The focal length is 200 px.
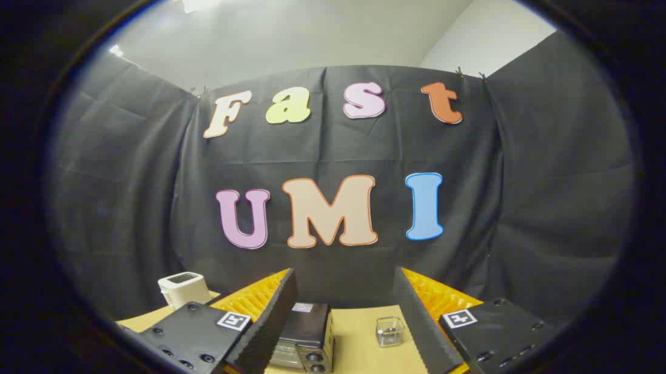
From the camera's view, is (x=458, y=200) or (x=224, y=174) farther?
(x=224, y=174)

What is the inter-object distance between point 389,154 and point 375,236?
0.370 meters

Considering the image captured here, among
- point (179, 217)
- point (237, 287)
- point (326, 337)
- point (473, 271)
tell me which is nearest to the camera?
point (326, 337)

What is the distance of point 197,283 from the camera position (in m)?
0.617

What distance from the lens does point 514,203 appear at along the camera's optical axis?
577 millimetres

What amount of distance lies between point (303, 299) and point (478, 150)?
1087 millimetres

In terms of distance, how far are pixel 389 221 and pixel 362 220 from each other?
104 mm

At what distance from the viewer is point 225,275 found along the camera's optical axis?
76.9cm

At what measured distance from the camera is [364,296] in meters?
0.688

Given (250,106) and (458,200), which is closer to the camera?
(458,200)

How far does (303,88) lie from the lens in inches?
33.95

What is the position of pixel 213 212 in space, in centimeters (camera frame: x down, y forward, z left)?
(13.3, 81.7, 56.9)

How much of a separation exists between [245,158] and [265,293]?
0.842 m

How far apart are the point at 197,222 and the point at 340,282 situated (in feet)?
2.500

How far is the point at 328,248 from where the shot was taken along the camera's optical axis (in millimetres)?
731

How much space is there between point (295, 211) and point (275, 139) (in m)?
0.371

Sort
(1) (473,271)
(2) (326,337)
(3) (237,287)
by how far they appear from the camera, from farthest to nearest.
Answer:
(3) (237,287), (1) (473,271), (2) (326,337)

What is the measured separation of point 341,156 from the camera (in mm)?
774

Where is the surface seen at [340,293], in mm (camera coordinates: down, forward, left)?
(494, 701, -22)

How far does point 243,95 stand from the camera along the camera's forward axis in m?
0.923

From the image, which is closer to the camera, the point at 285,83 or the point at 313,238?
the point at 313,238

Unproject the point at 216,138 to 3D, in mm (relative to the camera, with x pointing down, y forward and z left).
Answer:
(-292, 886, 612)

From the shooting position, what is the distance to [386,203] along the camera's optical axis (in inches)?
28.63
